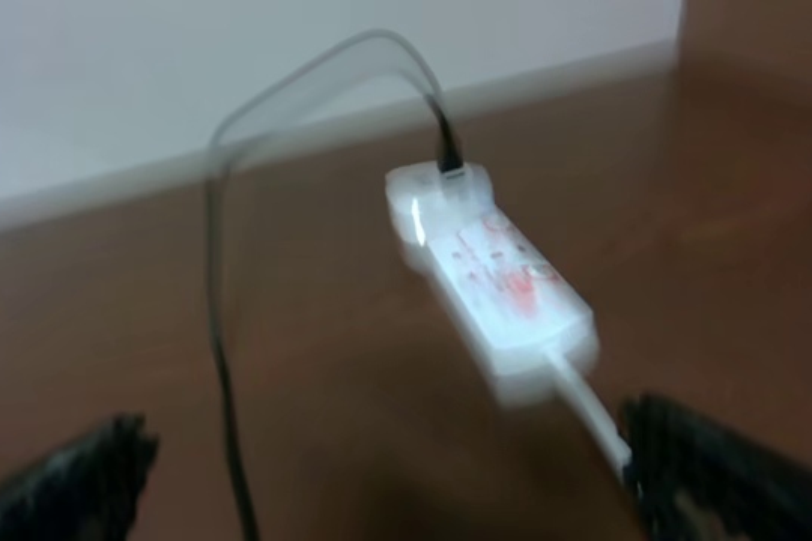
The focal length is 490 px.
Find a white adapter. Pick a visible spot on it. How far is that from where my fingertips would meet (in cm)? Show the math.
Where the fingertips would meet: at (369, 447), depth ≈ 9.5 cm
White adapter: at (519, 313), depth ≈ 26.2 cm
Ahead = object depth - fingertip depth = 26.2 - 9.5 = 16.7 cm
Right of the fingertips ≈ 8.1 cm
Down from the fingertips ≈ -1.1 cm
Straight-line distance = sqrt(ahead^2 + right^2 + down^2) = sqrt(16.7^2 + 8.1^2 + (-1.1)^2) = 18.6 cm
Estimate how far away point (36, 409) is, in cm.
29.0
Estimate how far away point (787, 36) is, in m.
0.494
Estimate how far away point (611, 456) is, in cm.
21.6
